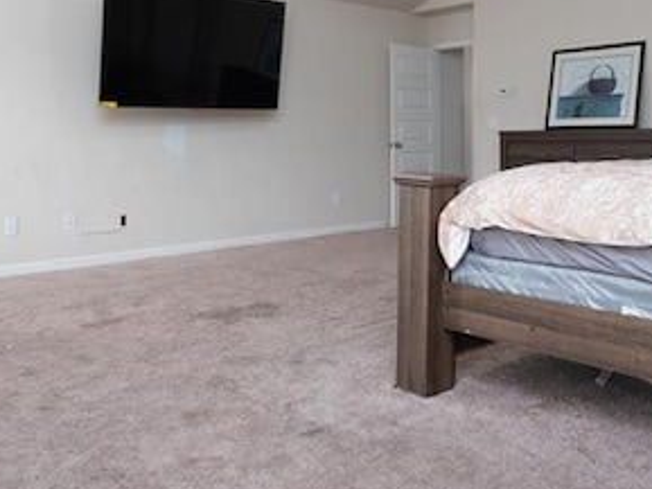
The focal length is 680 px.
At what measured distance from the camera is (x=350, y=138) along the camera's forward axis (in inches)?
260

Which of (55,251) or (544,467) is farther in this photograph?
(55,251)

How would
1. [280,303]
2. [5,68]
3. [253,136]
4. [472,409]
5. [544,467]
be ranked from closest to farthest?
[544,467] < [472,409] < [280,303] < [5,68] < [253,136]

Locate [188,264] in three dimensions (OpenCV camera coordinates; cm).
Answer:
(-99, 13, 504)

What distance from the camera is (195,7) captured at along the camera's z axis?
16.8 ft

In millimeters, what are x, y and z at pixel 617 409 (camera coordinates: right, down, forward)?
(958, 535, 2229)

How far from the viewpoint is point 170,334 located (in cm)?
325

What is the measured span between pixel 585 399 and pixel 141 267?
138 inches

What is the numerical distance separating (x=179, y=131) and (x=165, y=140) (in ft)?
0.46

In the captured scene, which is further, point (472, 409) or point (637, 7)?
point (637, 7)

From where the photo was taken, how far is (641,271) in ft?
6.17

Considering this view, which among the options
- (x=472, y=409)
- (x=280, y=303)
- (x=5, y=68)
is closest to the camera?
(x=472, y=409)

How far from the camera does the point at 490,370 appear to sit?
104 inches

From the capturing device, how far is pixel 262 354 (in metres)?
2.92

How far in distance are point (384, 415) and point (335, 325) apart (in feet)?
3.63

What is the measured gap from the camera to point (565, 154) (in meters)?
5.18

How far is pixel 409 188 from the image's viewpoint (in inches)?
92.4

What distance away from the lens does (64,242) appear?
16.4 ft

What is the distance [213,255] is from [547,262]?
12.0 feet

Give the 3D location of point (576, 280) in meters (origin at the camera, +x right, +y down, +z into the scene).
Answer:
(0.77, 0.11, 2.05)

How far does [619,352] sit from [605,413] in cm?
34

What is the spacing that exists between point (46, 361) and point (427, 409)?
1.61m

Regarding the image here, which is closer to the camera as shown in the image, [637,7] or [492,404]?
[492,404]
